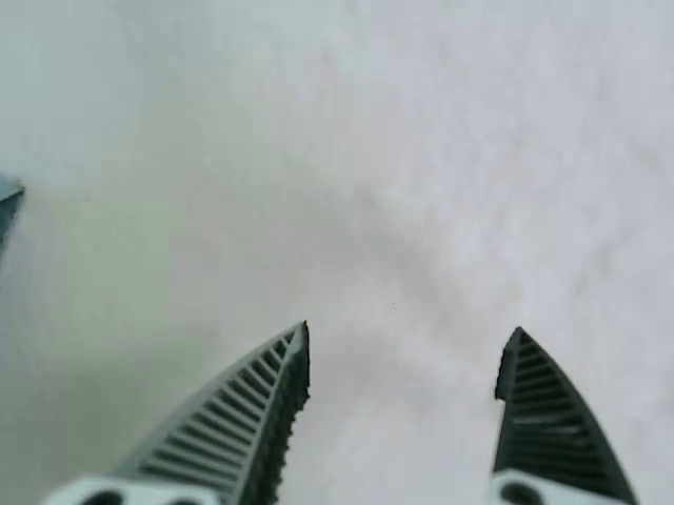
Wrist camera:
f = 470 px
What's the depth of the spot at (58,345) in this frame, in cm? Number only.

17

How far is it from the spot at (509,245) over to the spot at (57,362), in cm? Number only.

16

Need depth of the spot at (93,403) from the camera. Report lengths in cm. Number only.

16

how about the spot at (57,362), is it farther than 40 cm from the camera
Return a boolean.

false

